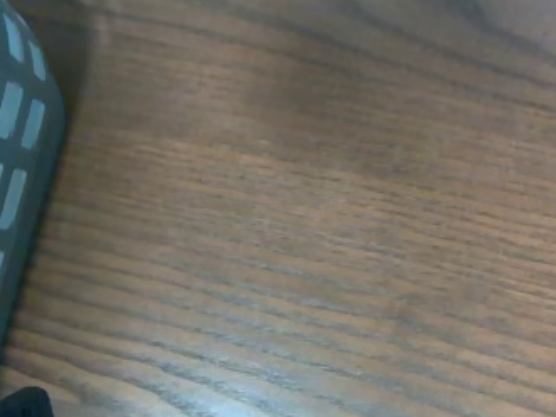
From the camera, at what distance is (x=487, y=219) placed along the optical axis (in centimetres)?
27.4

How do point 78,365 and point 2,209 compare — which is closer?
point 2,209

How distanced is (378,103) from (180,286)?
140mm

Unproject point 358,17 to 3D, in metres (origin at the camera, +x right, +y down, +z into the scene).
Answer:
(0.043, -0.101, 0.290)

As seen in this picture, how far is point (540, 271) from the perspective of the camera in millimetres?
269

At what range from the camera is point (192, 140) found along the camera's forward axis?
290mm

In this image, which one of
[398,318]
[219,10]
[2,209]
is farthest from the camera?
[219,10]

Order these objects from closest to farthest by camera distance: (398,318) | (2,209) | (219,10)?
(2,209)
(398,318)
(219,10)

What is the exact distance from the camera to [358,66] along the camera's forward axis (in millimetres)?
287

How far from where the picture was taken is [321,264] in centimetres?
27.8

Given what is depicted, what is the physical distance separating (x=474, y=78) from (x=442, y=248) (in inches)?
3.57

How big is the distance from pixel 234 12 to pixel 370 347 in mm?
189

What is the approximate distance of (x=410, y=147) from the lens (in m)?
0.281

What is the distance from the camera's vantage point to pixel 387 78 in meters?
0.285

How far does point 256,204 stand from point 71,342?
118 millimetres

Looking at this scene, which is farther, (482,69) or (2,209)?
(482,69)

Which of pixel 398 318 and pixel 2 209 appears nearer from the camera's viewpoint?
pixel 2 209

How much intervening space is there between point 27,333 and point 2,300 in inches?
1.29

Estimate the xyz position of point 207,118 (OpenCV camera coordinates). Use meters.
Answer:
(-0.036, -0.047, 0.291)

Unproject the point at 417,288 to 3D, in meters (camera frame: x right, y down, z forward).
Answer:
(0.071, 0.041, 0.273)

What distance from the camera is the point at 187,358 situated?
27.9 centimetres

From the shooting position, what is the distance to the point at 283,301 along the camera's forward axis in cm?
27.8

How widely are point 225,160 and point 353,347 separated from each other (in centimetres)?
11.6
